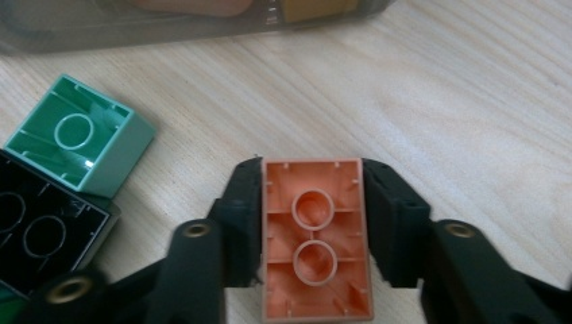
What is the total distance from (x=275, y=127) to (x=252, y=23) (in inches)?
1.90

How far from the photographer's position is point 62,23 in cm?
13.1

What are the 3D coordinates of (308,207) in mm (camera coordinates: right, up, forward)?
(7, -14, 89)

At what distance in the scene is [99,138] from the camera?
0.103 m

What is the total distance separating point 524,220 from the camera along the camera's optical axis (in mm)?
113

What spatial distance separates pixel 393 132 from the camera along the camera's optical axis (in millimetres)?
122

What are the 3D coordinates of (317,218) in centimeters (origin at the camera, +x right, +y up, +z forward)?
(1.0, -1.7, 8.7)

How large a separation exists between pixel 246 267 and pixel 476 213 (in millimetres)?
93

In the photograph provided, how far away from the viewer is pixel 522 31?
134mm

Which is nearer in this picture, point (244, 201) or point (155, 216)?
point (244, 201)

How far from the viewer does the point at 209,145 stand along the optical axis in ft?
0.396

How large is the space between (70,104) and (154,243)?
6.0cm

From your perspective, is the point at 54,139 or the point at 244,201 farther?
the point at 54,139

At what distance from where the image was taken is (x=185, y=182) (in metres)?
0.117

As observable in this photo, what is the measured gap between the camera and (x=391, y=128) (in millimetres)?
122
